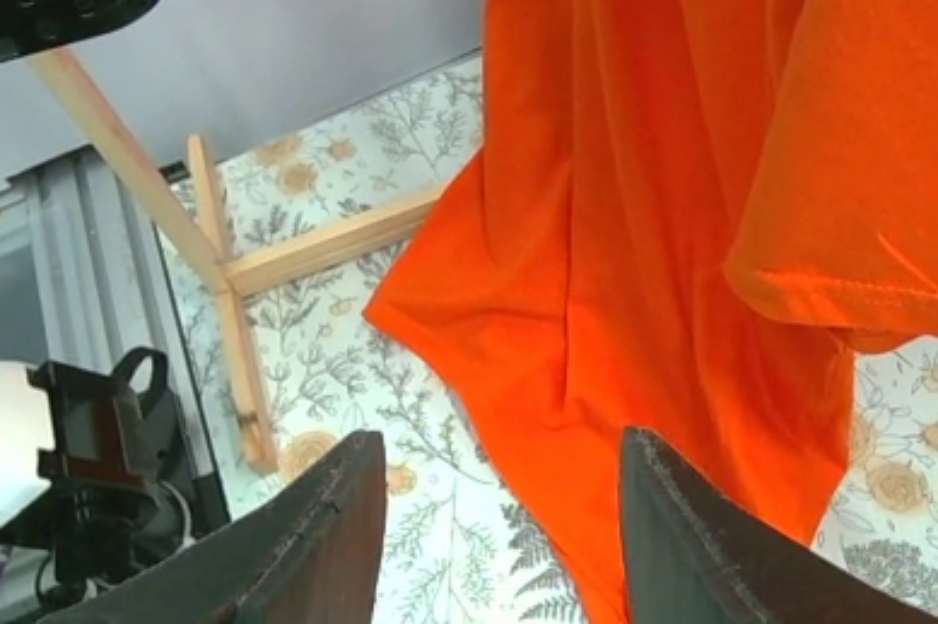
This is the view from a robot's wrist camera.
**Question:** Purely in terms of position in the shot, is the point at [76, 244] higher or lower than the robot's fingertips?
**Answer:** higher

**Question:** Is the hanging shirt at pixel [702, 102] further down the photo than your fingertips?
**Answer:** no

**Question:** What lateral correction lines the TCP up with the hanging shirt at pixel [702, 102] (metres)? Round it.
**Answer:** 0.09 right

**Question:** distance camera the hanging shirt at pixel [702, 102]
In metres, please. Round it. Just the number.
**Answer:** 0.42

